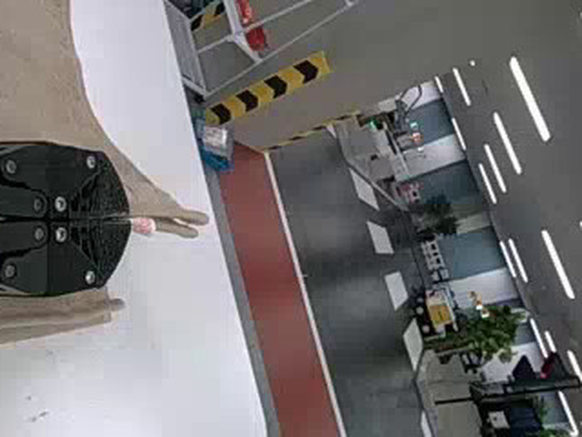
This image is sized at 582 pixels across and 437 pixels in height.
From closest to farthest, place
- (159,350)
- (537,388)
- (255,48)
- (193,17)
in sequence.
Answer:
(159,350)
(255,48)
(193,17)
(537,388)

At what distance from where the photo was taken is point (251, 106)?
7.600 feet

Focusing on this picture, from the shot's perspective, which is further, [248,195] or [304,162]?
[304,162]

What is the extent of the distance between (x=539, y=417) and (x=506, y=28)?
38.717 feet

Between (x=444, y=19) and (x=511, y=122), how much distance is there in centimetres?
590.6

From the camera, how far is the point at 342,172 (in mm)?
6242

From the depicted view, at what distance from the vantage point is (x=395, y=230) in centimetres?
962.6

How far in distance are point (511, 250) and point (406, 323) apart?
21.718 feet

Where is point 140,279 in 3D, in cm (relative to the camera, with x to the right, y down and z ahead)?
(-14.0, 5.7, 35.8)

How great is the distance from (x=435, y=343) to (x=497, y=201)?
17.340ft

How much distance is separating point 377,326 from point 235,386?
15.600 ft

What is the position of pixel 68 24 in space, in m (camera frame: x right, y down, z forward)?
(-0.214, -0.186, 0.361)

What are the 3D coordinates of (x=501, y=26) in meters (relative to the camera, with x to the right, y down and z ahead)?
(1.164, -1.071, 2.270)

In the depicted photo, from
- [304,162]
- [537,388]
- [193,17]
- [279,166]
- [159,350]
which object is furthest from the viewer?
[537,388]

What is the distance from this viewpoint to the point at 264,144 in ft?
9.554

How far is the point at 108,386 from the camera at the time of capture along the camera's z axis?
0.290 meters

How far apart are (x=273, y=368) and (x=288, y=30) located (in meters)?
1.945

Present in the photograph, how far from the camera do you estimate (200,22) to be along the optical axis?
240.5 cm

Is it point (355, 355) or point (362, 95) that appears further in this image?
point (355, 355)

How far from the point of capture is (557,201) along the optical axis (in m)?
6.192

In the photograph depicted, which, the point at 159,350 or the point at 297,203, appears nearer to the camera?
the point at 159,350

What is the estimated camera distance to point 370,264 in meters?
5.695

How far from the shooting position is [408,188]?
1385.4 centimetres
